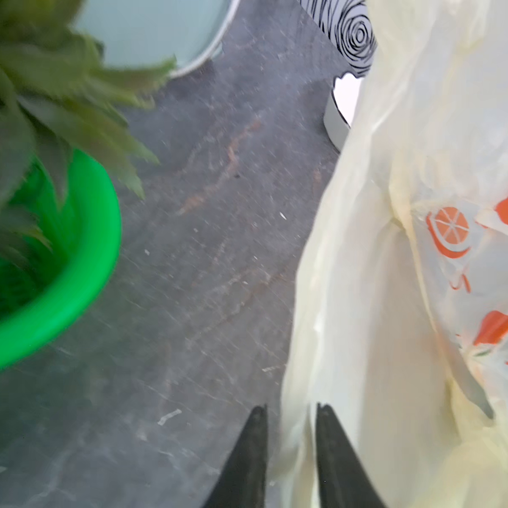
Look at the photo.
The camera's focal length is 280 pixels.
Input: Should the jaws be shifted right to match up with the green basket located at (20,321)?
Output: Nope.
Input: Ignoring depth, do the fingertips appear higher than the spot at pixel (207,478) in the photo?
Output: Yep.
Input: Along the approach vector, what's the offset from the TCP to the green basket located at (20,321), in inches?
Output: 1.3
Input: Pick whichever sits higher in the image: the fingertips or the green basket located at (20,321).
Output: The green basket located at (20,321).
